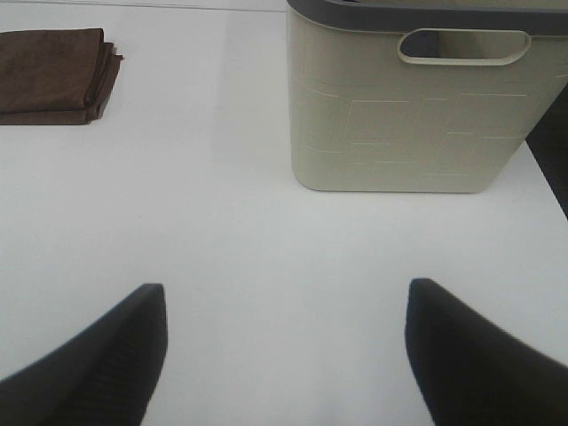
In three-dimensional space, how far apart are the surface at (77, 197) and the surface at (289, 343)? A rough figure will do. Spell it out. Two hundred fifty-six millimetres
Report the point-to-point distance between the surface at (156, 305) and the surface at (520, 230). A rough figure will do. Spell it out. Four hundred twenty millimetres
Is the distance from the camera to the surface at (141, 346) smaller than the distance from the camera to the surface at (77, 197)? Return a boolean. True
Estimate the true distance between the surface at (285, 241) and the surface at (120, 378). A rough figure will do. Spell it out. Three hundred thirty-three millimetres
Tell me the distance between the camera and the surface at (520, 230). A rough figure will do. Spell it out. Four hundred thirty-eight millimetres
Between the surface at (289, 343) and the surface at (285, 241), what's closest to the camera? The surface at (289, 343)
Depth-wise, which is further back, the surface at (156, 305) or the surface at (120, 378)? The surface at (156, 305)
